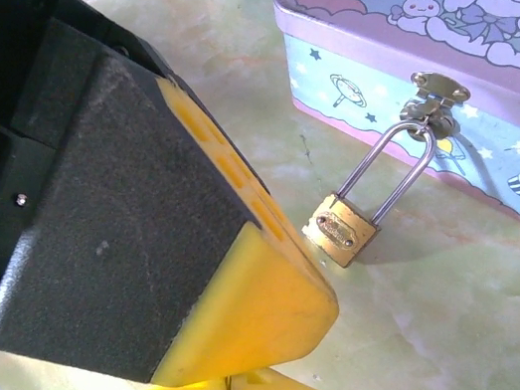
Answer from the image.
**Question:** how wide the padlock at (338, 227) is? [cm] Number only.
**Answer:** 2.5

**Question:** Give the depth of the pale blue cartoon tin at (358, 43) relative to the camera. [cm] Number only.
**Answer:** 15.9

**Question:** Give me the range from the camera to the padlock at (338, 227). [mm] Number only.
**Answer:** 188

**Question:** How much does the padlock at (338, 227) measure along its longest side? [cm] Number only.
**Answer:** 7.2

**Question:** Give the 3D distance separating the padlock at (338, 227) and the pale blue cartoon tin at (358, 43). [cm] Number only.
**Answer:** 8.1

